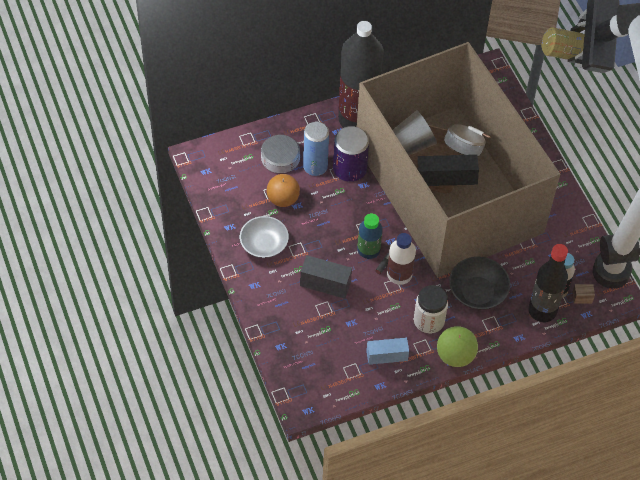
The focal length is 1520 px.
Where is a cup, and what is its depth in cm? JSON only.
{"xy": [414, 134], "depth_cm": 321.4}
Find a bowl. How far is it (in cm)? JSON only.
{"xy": [264, 236], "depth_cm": 322.1}
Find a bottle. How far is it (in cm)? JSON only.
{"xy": [370, 237], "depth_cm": 313.4}
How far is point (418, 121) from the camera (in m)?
3.216
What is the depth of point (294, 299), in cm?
314.5
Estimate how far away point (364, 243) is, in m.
3.157
